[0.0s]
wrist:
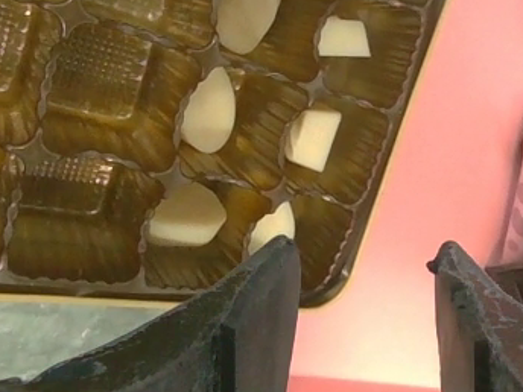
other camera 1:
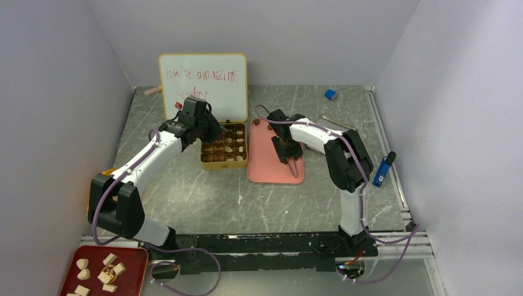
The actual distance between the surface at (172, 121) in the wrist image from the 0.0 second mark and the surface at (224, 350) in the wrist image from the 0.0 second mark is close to 17.3 cm.
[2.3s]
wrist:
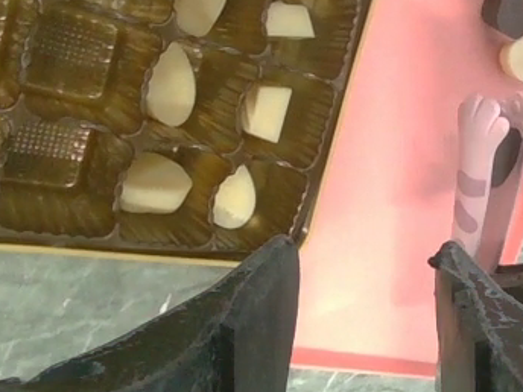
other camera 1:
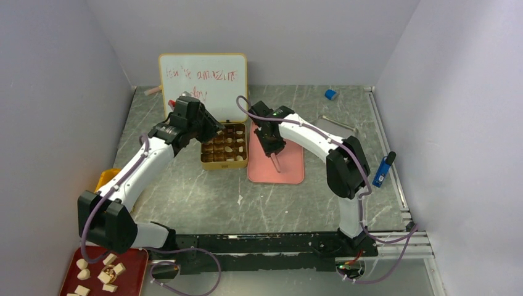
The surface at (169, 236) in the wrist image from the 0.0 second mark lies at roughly 26.3 cm from the camera.
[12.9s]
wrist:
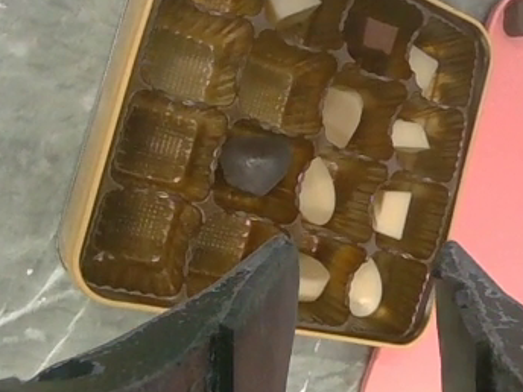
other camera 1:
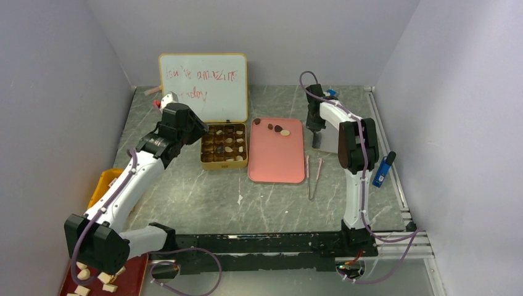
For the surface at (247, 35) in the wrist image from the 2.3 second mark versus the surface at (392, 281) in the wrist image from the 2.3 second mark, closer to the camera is the surface at (247, 35) in the wrist image from the 2.3 second mark.
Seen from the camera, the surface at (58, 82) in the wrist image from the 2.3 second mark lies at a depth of 28.8 cm.
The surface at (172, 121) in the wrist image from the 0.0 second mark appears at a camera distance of 25.2 cm.
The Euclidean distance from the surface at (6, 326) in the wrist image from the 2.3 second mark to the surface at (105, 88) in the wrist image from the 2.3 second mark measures 11.5 cm.
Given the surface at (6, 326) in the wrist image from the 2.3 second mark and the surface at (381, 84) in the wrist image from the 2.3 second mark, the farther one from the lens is the surface at (381, 84) in the wrist image from the 2.3 second mark.
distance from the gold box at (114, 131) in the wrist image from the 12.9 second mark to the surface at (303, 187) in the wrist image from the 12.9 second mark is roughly 9.8 cm
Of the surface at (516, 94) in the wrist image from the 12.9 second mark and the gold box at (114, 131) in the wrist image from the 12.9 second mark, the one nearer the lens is the gold box at (114, 131) in the wrist image from the 12.9 second mark.
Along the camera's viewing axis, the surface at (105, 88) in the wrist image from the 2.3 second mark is 29.4 cm out.
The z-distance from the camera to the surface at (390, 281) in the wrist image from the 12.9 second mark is 36.0 cm.
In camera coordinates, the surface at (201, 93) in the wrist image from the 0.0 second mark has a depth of 24.7 cm.
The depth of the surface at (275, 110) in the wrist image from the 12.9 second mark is 34.8 cm.
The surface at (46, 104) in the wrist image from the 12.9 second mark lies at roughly 32.4 cm from the camera.
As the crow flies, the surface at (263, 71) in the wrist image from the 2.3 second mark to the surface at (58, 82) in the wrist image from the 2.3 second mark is 8.6 cm.
